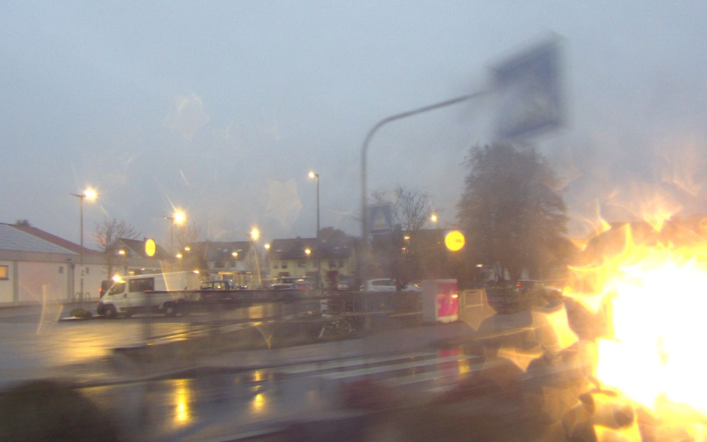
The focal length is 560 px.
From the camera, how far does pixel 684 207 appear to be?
380 inches

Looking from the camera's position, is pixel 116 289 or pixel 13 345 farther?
pixel 116 289

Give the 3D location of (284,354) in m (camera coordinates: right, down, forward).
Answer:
(-1.41, 2.61, 11.04)

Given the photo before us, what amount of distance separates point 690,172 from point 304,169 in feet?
57.4

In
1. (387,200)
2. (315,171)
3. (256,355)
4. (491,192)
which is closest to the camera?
(491,192)

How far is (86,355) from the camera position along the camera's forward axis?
9722 mm

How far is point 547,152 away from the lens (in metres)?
5.25

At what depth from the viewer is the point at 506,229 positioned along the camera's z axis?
560 cm

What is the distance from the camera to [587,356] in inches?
383

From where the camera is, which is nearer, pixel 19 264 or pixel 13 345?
pixel 13 345

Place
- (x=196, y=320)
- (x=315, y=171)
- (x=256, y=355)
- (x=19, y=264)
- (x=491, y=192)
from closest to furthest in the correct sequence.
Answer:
(x=491, y=192) < (x=256, y=355) < (x=196, y=320) < (x=315, y=171) < (x=19, y=264)

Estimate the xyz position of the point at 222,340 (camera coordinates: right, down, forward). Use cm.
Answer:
(-312, 272, 1277)

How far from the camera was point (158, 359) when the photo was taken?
375 inches

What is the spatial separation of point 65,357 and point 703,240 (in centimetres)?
1096

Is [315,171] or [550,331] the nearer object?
[550,331]

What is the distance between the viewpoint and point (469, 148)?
571 centimetres

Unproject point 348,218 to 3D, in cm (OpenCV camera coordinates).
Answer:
(-16, -6, 1543)

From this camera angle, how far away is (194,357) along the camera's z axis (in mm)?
9774

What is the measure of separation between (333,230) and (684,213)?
815 centimetres

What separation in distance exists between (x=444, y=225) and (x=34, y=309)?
119ft

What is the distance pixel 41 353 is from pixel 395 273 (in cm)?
2410

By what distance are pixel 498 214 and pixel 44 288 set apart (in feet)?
144

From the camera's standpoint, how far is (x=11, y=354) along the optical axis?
9.93m
